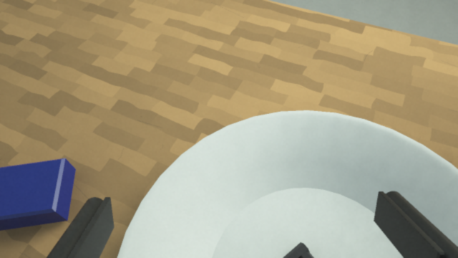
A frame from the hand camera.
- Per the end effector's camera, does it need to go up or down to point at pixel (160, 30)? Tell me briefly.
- Up in the wrist-cam view.
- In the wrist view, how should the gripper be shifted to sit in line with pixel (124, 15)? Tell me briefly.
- The offset is 3.2 in left and 2.5 in up.
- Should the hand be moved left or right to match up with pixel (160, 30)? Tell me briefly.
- Looks like left.
